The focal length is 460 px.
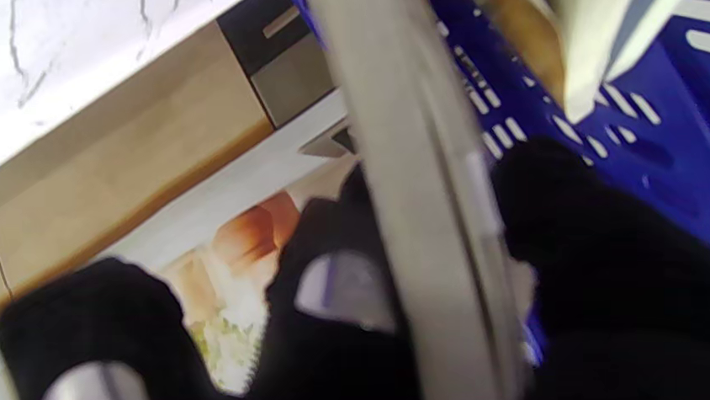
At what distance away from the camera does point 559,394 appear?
0.055 meters

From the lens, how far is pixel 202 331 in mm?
462

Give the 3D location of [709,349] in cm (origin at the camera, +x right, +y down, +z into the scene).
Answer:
(4.4, 1.8, 5.8)

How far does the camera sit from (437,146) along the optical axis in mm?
72

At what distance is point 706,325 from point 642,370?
14 millimetres

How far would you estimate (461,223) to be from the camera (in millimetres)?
71

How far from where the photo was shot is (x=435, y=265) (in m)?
0.071

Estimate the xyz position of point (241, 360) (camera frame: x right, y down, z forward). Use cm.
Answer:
(-11.4, 16.0, 44.6)

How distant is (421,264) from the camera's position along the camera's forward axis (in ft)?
0.233

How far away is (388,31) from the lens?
73 mm

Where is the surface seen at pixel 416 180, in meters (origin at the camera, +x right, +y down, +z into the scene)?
(0.009, -0.003, 0.072)

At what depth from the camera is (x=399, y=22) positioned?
73mm

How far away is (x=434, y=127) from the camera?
0.238ft
